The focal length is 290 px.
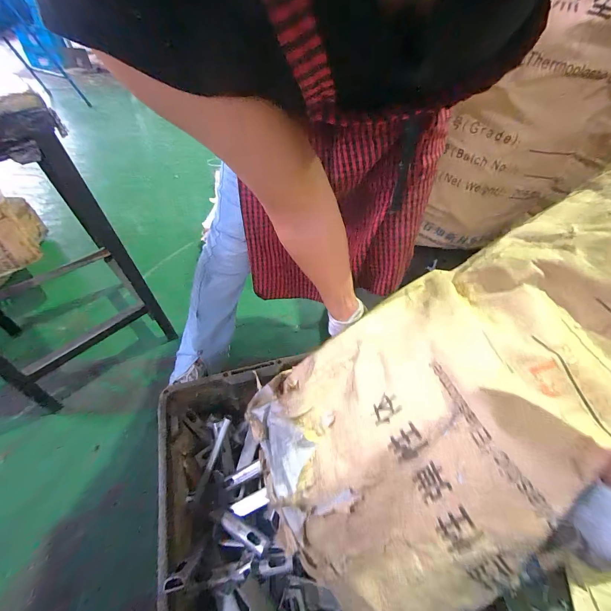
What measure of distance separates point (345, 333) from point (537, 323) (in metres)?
0.257

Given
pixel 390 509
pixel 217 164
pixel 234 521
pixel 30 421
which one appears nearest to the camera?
pixel 390 509

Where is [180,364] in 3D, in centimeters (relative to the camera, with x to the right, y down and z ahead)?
(-31.1, 14.6, 72.7)

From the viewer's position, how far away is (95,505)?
0.603m

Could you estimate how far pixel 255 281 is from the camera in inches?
24.03

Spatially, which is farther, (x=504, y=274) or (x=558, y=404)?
(x=504, y=274)

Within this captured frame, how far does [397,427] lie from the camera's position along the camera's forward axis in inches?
14.27

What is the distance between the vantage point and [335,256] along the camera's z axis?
17.01 inches

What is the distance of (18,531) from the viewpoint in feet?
1.820

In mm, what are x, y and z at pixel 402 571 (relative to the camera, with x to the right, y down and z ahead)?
(111, 303, 335)

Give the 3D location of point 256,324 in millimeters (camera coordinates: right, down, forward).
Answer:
(-145, 57, 880)

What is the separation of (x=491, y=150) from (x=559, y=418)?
49.6 cm

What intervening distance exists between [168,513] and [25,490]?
1.211ft

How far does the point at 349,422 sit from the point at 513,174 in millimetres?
570

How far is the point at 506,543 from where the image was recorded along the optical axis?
0.911ft

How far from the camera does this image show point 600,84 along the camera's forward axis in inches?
19.28

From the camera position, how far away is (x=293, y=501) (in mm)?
439

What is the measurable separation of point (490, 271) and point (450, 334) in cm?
12.1

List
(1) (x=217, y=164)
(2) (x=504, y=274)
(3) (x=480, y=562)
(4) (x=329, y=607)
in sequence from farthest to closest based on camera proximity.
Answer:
(1) (x=217, y=164) > (4) (x=329, y=607) > (2) (x=504, y=274) > (3) (x=480, y=562)

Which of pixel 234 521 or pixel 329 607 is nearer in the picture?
pixel 329 607

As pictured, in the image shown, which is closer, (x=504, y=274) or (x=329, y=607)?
(x=504, y=274)

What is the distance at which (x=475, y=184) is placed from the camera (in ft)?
1.977

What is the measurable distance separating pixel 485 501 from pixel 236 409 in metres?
0.533
